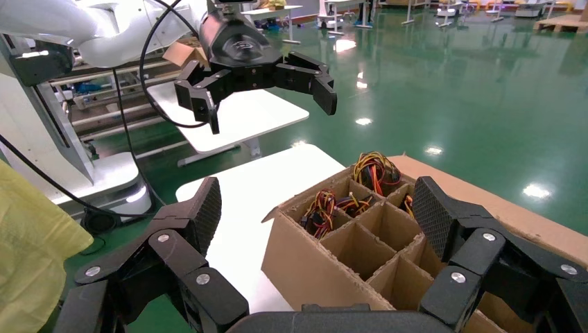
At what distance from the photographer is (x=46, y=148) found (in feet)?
4.897

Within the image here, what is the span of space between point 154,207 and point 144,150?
89.6 centimetres

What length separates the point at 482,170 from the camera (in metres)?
2.063

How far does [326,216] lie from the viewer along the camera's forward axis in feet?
1.713

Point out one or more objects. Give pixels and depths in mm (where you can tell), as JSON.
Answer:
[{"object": "box", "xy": [326, 271], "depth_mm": 450}, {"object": "wire bundles", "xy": [375, 170]}]

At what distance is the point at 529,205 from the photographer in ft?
5.750

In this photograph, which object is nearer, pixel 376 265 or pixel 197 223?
pixel 197 223

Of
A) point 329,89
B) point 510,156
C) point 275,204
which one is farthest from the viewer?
point 510,156

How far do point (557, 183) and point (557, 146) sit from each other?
528mm

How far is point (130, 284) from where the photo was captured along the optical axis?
0.295ft

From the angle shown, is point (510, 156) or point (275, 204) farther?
point (510, 156)

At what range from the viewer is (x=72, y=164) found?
1.596 metres

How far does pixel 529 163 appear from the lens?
209.6 cm

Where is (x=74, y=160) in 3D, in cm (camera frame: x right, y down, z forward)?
(-119.0, -5.0, 161.0)

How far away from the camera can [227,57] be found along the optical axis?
31.7 centimetres

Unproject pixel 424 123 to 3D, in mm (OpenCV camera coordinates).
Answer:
(1142, -409, 2678)

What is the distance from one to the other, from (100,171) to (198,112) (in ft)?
6.273

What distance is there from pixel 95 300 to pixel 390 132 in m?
2.683
